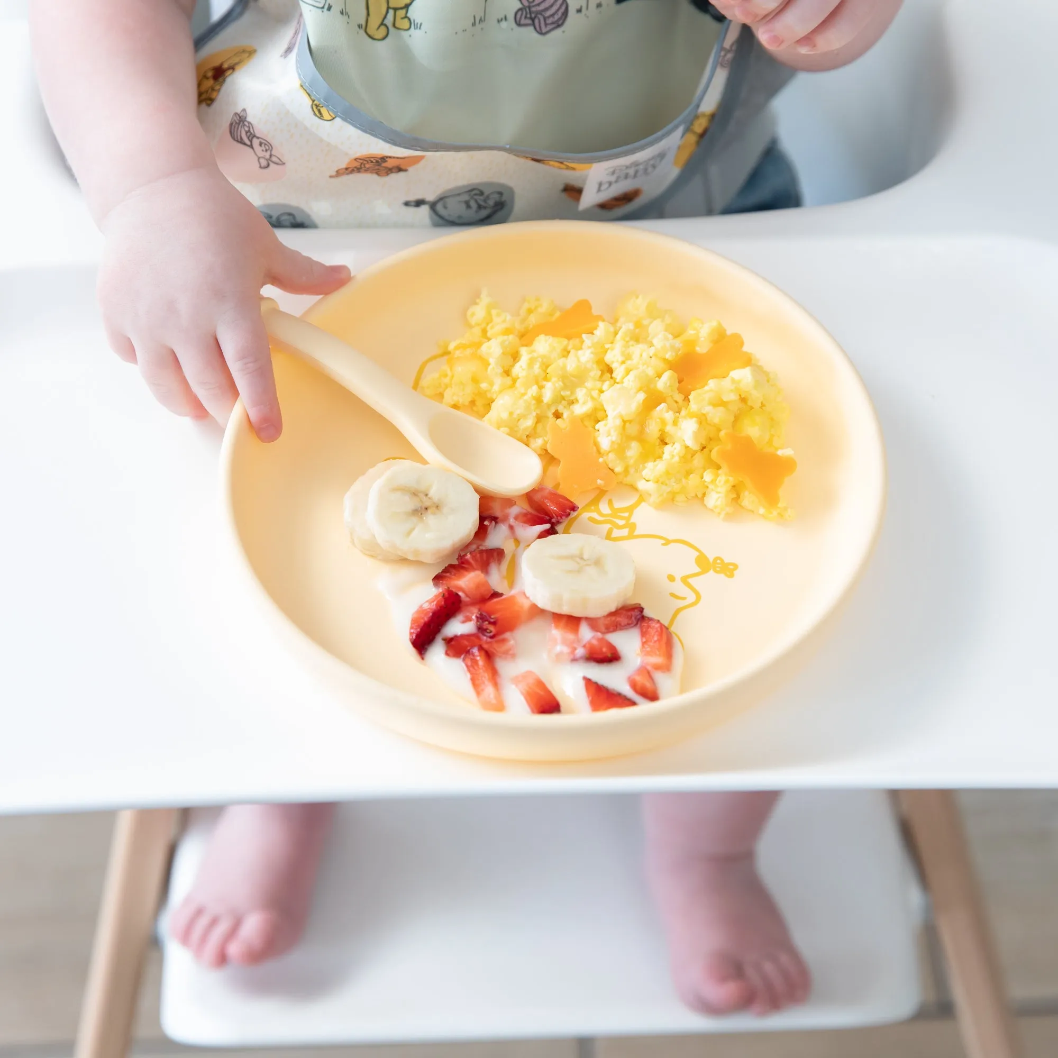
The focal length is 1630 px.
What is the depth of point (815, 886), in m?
0.59
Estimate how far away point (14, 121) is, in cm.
54.5
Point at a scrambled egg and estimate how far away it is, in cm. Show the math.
Position in the image: (617, 394)
Opposite edges: (442, 344), (788, 452)
Size in pixels = sqrt((788 - 442)^2 + (452 - 344)^2) = 362 px
Real size: about 10.6 cm
Distance = focal length * real size / size in pixels = 1630 * 10.6 / 362 = 47.7 cm
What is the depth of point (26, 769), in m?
0.41
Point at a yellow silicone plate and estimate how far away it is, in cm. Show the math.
Position in the image: (673, 545)
Opposite edges: (228, 486), (879, 497)
Size in pixels = sqrt((879 - 228)^2 + (497 - 486)^2) = 651 px
Real size: about 18.3 cm
Distance = focal length * real size / size in pixels = 1630 * 18.3 / 651 = 45.8 cm
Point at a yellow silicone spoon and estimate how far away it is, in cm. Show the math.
Position in the image: (411, 409)
Opposite edges: (261, 312), (532, 488)
Size in pixels = sqrt((532 - 261)^2 + (488 - 312)^2) = 323 px
Real size: about 9.3 cm
Distance = focal length * real size / size in pixels = 1630 * 9.3 / 323 = 46.9 cm
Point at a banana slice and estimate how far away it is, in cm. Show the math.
Position in the image: (577, 574)
Opposite edges: (521, 568), (635, 580)
Size in pixels = sqrt((635 - 521)^2 + (580 - 568)^2) = 115 px
Real size: about 3.0 cm
Distance = focal length * real size / size in pixels = 1630 * 3.0 / 115 = 42.5 cm
